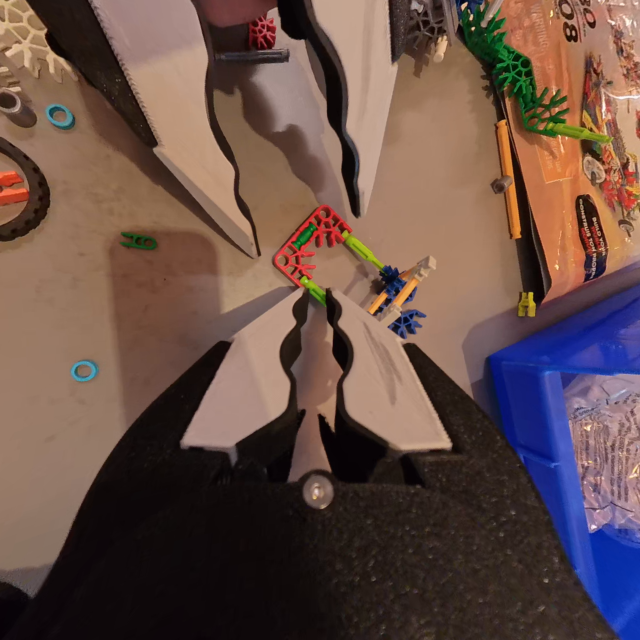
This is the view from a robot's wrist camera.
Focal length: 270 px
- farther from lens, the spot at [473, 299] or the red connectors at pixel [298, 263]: the spot at [473, 299]
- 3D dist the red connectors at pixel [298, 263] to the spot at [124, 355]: 10.0 centimetres
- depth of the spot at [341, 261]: 16.6 centimetres
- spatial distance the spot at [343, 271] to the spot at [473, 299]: 10.7 centimetres
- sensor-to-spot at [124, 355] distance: 13.1 centimetres
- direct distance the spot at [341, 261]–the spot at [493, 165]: 14.7 centimetres
